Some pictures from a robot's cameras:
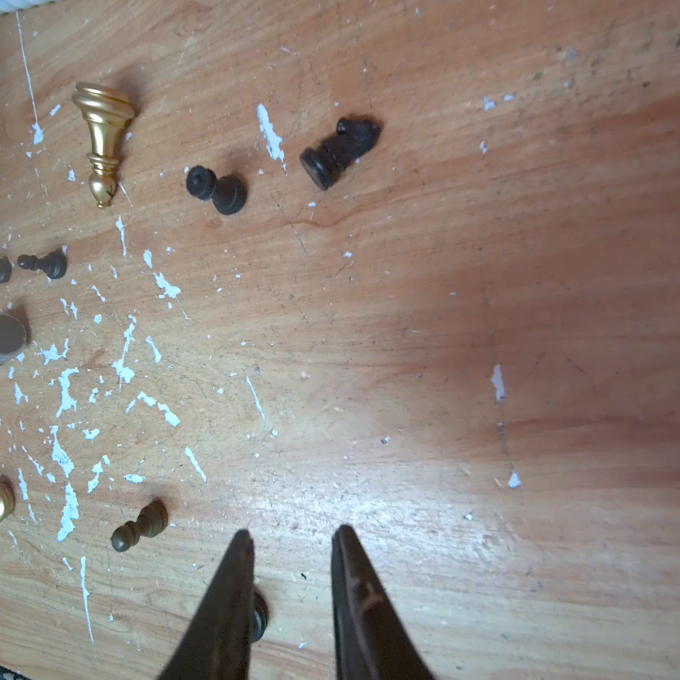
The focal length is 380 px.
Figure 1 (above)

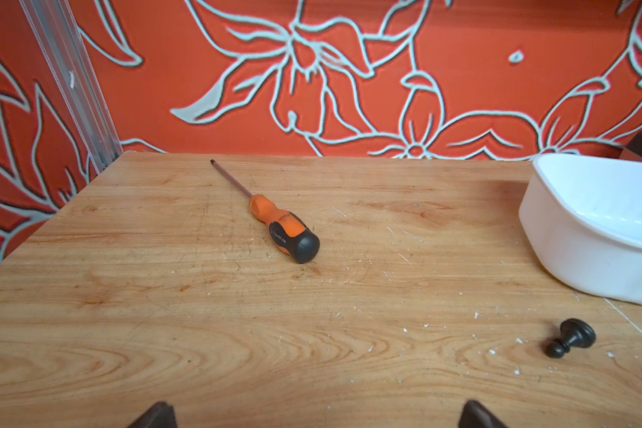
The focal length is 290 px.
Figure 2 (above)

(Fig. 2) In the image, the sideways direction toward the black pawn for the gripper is right.
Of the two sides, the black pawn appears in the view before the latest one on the left.
